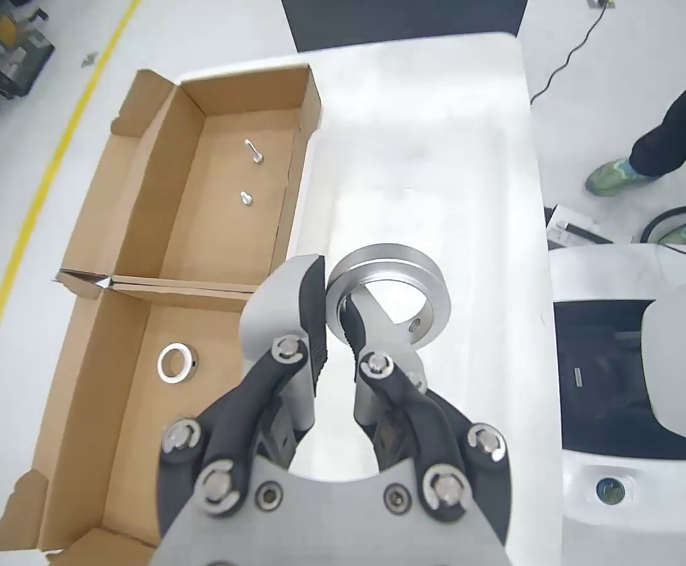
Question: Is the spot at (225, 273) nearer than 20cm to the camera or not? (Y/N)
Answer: N

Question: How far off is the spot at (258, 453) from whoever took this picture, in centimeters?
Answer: Looks like 7.0cm.

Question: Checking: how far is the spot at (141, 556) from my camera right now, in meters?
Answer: The depth is 0.298m.

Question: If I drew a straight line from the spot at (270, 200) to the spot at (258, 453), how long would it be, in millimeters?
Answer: About 397mm apart.

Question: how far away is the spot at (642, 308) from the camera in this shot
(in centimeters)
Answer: It's roughly 61.0cm from the lens.

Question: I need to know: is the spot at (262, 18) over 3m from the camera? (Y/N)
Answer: N

